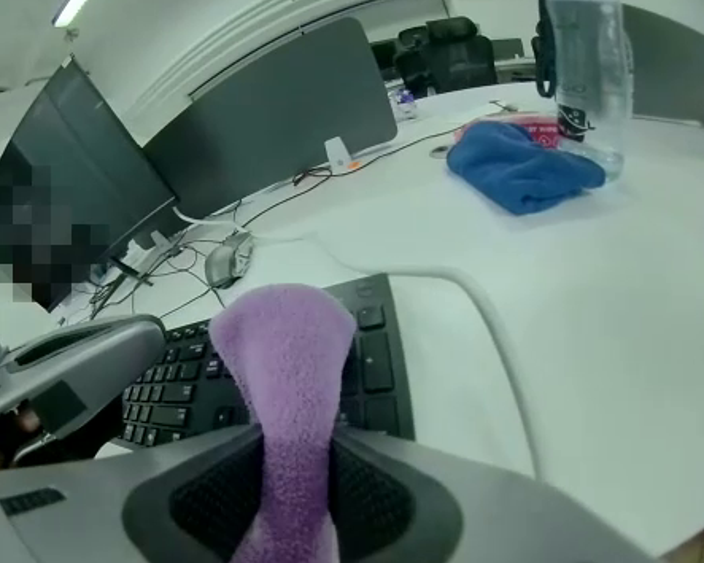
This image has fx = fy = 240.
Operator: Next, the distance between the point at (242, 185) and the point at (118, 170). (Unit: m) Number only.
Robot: 0.269
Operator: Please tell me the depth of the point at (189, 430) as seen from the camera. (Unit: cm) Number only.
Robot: 12.3
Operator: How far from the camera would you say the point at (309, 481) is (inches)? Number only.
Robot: 2.9
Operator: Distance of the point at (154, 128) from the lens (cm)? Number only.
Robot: 240.9
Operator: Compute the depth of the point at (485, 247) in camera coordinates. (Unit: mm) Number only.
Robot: 203
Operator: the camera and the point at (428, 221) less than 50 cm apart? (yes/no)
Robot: yes
